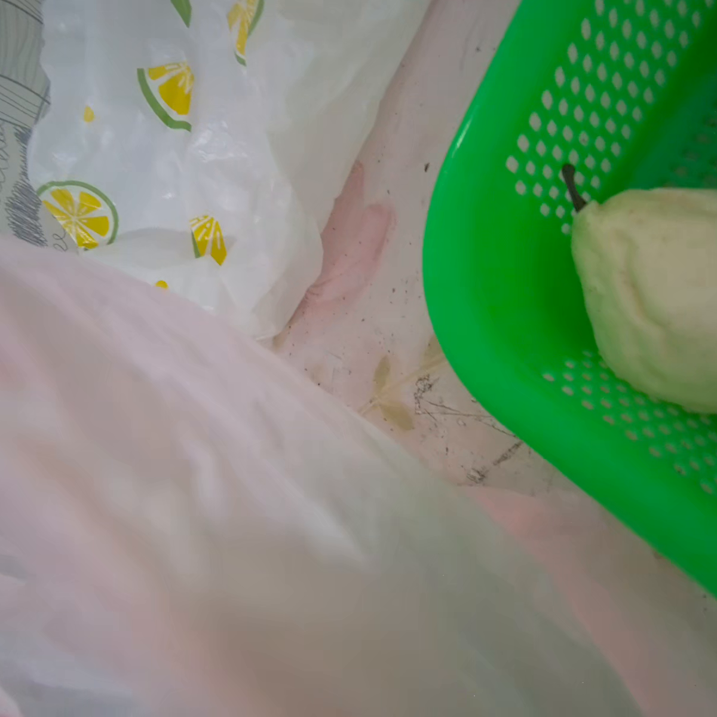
Query: I want to touch the lemon-print bag @ [204, 125]. How should I move, in my own frame? Give it in inches. Leave out the unit. Positive means right and down and forward.
Result: (-4.8, -3.7, +11.4)
Query: How do I reposition the tool tip sideways and up or down so it's aimed at the green basket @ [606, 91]? Give it in inches. Leave out the unit. Positive means right and down.
Result: (+3.8, -4.0)
Query: what is distance of the green basket to the camera
Give it in inches. Leave out the unit.
Result: 6.1
